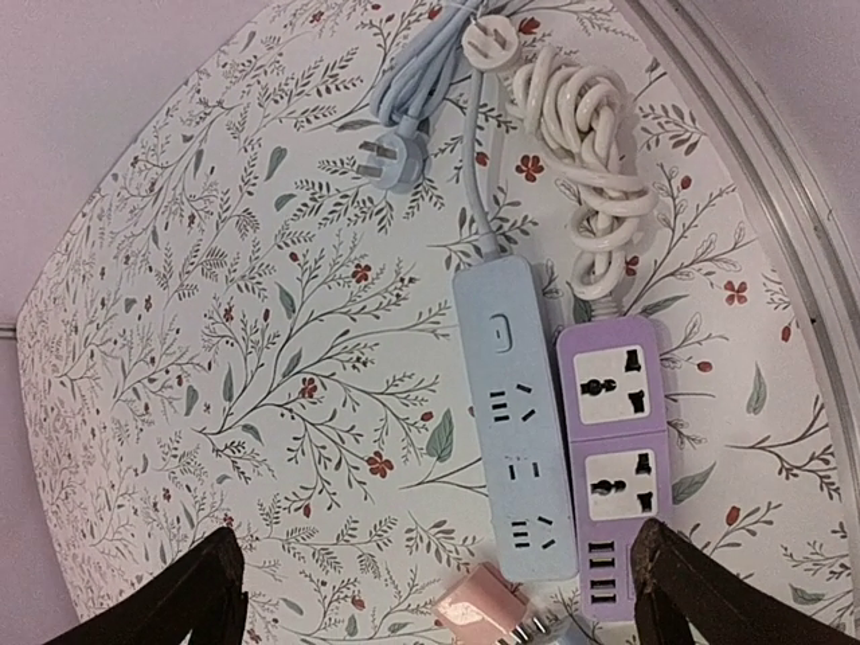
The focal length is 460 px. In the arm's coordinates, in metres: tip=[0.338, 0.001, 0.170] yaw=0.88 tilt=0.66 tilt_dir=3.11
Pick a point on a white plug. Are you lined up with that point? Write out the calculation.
White plug: at (491, 40)
Going straight down, the gripper lands at: (555, 442)
Error right in the picture ≈ -0.017 m
Error up in the picture ≈ 0.215 m
Picture right, in the arm's axes = (cos(yaw), sin(yaw)) = (cos(0.88), sin(0.88)) = (0.637, 0.771)
Picture up, in the arm's axes = (-sin(yaw), cos(yaw)) = (-0.771, 0.637)
Move = error right · picture right + error up · picture up = -0.017 · (0.637, 0.771) + 0.215 · (-0.771, 0.637) = (-0.177, 0.124) m
Target = tip + move = (0.338, 0.001) + (-0.177, 0.124) = (0.161, 0.125) m
Length of the move = √((-0.177)² + 0.124²) = 0.216 m
Lined up (within 0.02 m)? 0.216 ≥ 0.02, so no
